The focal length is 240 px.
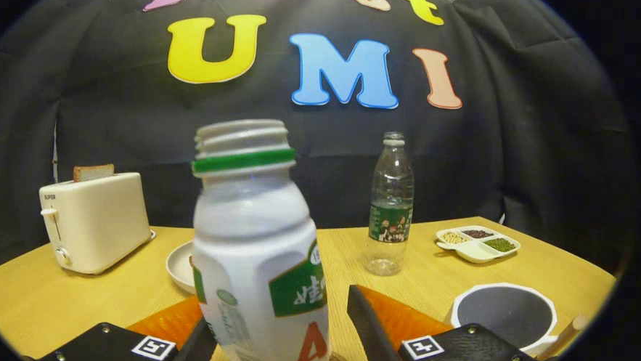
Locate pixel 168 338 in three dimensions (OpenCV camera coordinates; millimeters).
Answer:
(-62, 76, 63)

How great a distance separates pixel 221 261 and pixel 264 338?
1.63 inches

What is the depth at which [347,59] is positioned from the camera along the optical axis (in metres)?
0.684

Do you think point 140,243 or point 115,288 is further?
point 140,243

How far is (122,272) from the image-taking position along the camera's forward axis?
0.231 meters

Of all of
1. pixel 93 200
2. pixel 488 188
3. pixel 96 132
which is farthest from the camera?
pixel 488 188

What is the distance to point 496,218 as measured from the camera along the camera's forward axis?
0.810m

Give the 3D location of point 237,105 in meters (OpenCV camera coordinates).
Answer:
(-0.227, -0.245, 0.609)

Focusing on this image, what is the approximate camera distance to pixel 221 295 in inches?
2.77

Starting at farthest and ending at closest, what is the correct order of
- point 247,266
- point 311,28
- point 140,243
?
point 311,28 → point 140,243 → point 247,266

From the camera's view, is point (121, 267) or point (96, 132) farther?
point (96, 132)

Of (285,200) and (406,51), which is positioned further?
(406,51)

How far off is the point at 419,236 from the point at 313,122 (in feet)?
1.464

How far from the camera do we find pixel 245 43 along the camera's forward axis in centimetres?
59.9

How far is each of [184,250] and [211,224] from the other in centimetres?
29.0

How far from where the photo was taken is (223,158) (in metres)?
0.074

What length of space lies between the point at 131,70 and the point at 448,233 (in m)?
1.002

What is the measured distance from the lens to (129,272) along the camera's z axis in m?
0.236

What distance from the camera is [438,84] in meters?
0.755

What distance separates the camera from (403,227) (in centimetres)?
28.8

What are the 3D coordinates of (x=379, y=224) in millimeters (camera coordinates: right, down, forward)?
(75, 63, 290)

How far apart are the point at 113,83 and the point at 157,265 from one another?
666 mm

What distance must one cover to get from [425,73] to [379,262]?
80.0 centimetres
